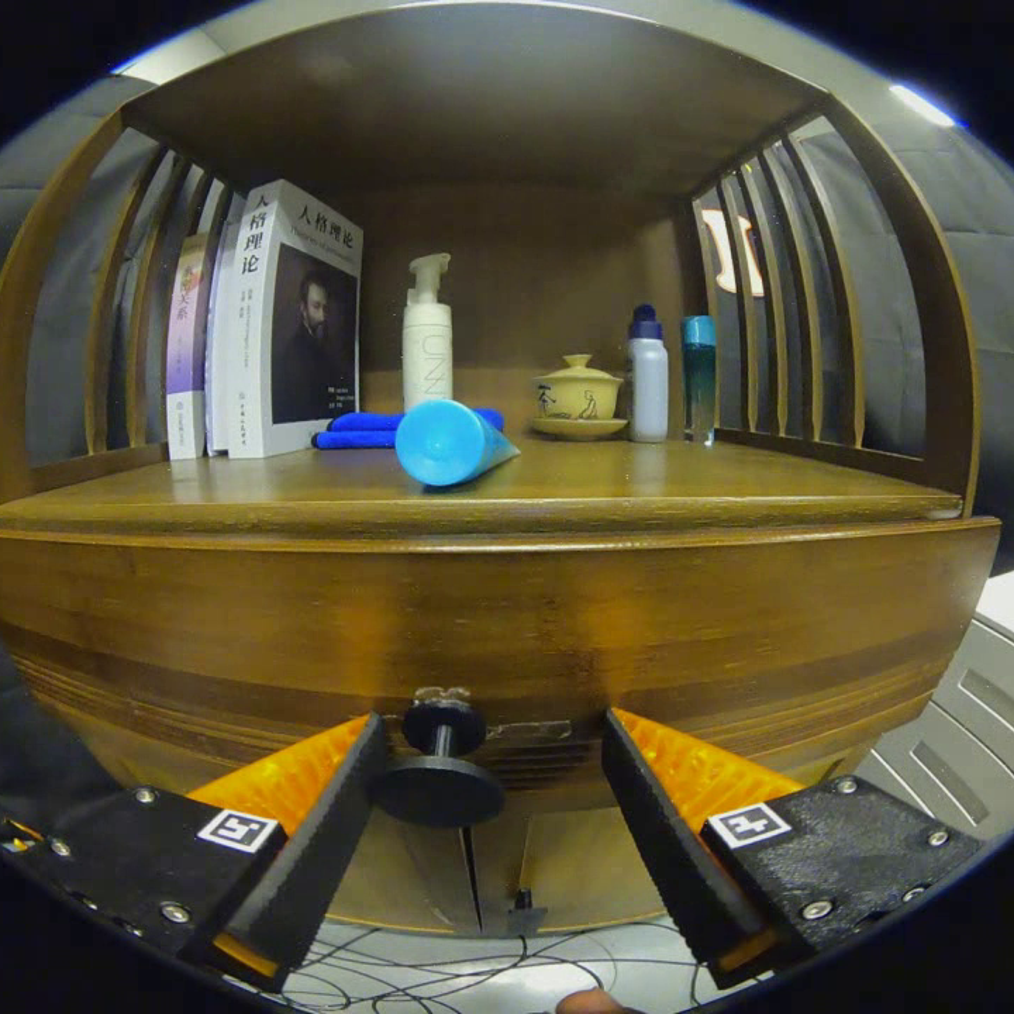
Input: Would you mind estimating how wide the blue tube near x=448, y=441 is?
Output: My estimate is 0.034 meters.
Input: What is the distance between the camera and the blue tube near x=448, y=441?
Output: Looks like 0.156 meters.
